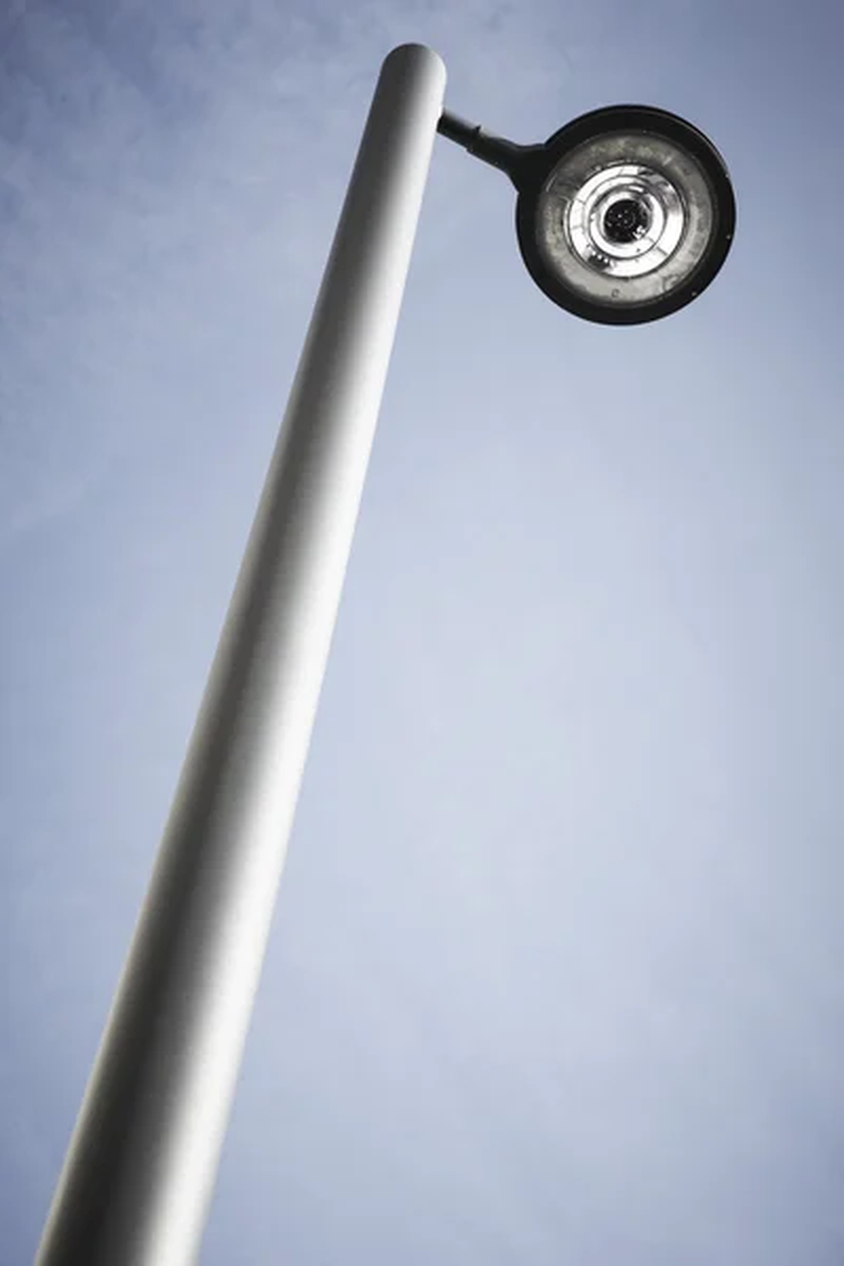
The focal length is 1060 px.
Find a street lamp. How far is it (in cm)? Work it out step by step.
Position in the image: (617, 209)
Opposite edges: (439, 129), (724, 258)
Apparent span = √((724 − 439)² + (258 − 129)²) = 313 px
Actual span ≈ 72.0 cm
Depth = focal length × actual span ÷ apparent span = 1060 × 72.0 ÷ 313 = 243.8 cm
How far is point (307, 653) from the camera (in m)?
1.46
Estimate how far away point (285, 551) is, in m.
1.49
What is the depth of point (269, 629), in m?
1.45
